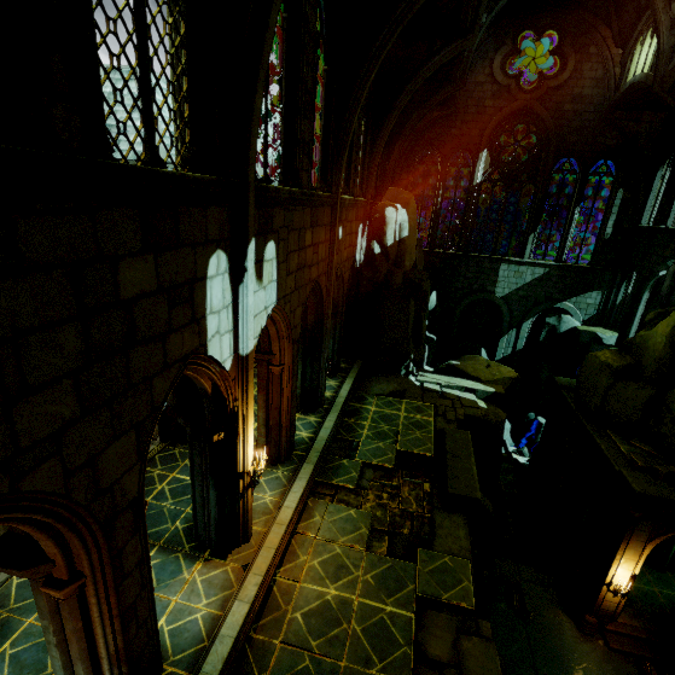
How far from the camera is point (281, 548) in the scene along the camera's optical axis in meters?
8.01

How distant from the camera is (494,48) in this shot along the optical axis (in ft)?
77.5

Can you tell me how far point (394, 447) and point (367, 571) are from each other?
446cm

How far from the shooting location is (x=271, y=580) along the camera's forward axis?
24.7 feet

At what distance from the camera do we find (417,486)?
1084cm

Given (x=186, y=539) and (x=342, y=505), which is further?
(x=342, y=505)

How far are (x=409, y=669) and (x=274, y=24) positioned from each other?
9925mm

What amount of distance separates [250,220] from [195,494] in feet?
17.9

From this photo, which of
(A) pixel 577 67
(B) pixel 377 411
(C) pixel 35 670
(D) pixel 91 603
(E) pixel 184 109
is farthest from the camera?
(A) pixel 577 67

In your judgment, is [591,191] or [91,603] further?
[591,191]

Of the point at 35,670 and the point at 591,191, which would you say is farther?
the point at 591,191

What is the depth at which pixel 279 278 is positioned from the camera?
8.02 meters

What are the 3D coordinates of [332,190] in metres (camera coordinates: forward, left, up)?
(10.99, 0.14, 4.18)

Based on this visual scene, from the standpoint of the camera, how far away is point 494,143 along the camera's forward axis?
25333 mm

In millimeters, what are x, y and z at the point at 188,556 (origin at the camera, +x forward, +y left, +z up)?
(7716, 2973, -4368)

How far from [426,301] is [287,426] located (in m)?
10.7

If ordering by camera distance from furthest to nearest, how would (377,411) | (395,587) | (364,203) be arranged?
(364,203) > (377,411) > (395,587)

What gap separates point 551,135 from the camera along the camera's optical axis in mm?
24278

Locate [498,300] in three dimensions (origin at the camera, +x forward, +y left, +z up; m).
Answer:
(27.94, -11.63, 2.72)

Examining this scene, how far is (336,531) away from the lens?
28.8 feet

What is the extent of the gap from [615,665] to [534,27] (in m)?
31.5

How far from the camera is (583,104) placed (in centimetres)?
2345

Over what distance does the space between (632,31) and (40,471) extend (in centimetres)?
3173
